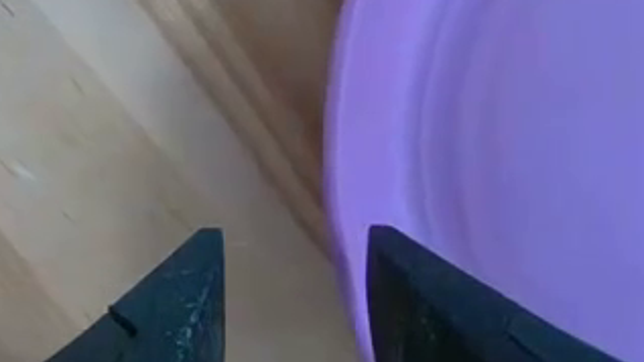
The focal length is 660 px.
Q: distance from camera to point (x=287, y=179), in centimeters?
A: Close to 14 cm.
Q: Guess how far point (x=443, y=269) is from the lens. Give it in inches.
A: Approximately 4 in.
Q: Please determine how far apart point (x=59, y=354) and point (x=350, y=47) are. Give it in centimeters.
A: It's about 8 cm.
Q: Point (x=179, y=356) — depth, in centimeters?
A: The depth is 6 cm.
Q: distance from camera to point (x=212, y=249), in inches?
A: I'd estimate 4 in.
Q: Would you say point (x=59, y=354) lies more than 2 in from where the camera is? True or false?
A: true
